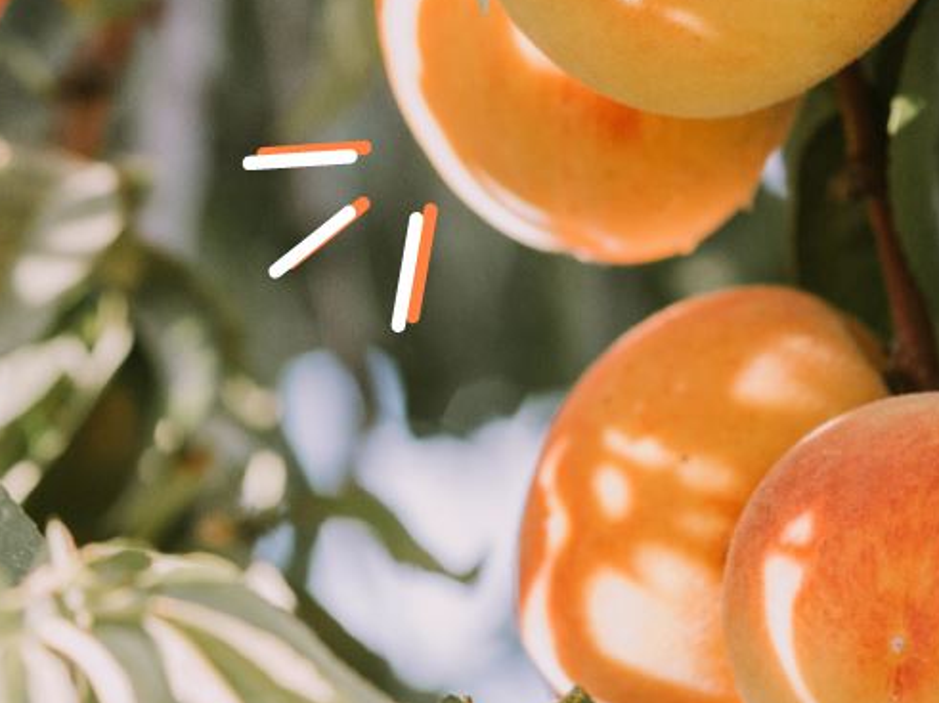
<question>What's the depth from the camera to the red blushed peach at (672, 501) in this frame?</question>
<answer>0.484 meters.</answer>
